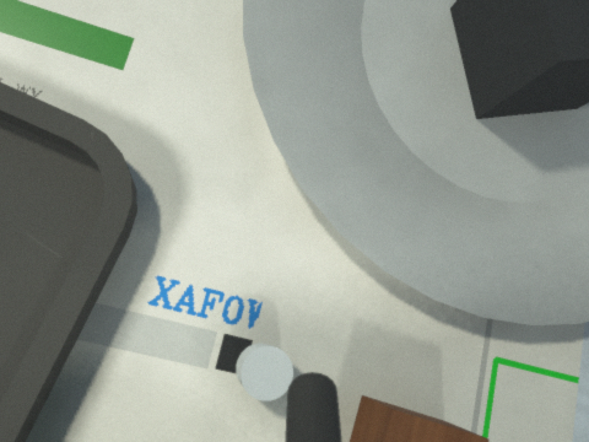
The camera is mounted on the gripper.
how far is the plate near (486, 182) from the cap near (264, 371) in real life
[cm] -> approximately 10.8 cm
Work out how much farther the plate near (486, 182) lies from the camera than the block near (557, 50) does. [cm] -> approximately 4.1 cm
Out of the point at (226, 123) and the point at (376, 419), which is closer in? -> the point at (376, 419)
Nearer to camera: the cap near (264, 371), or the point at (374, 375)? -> the cap near (264, 371)
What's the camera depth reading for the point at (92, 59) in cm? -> approximately 17.5 cm
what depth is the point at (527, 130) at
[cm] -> approximately 19.9 cm
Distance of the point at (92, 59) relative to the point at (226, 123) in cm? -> approximately 4.9 cm
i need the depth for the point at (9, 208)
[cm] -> approximately 15.9 cm
